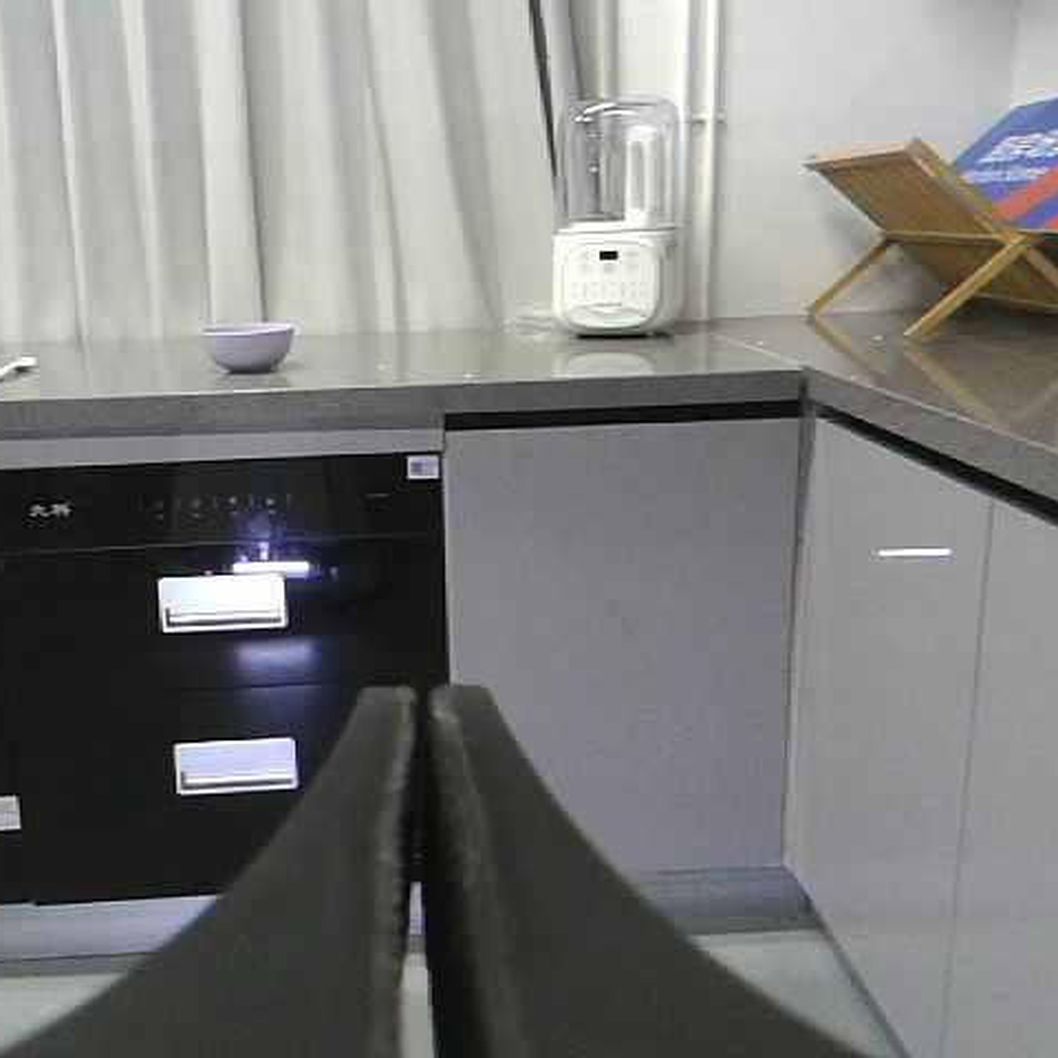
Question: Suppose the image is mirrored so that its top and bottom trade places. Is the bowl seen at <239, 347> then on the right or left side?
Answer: left

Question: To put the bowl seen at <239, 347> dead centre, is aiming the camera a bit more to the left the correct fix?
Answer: yes

